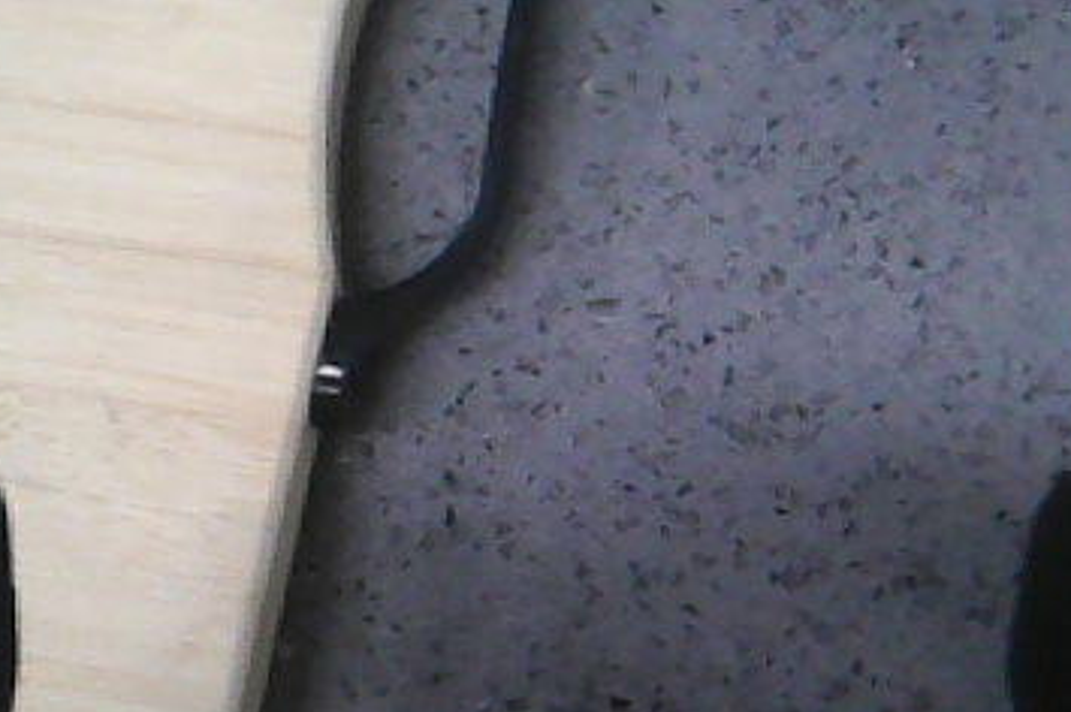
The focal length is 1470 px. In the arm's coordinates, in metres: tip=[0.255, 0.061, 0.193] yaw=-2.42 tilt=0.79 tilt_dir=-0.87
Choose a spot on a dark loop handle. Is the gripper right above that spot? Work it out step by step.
Dark loop handle: pixel (366, 318)
Going straight down, the gripper lands at: (540, 688)
Offset right in the image ≈ -0.023 m
Offset up in the image ≈ 0.045 m
Image right, in the arm's axes = (cos(yaw), sin(yaw)) = (cos(-2.42), sin(-2.42)) = (-0.751, -0.661)
Image up, in the arm's axes = (-sin(yaw), cos(yaw)) = (0.661, -0.751)
Move = offset right × image right + offset up × image up = -0.023 × (-0.751, -0.661) + 0.045 × (0.661, -0.751) = (0.047, -0.019) m
Target = tip + move = (0.255, 0.061) + (0.047, -0.019) = (0.302, 0.042) m
Distance to move = √(0.047² + (-0.019)²) = 0.051 m
Lined up (within 0.02 m)? 0.051 ≥ 0.02, so no
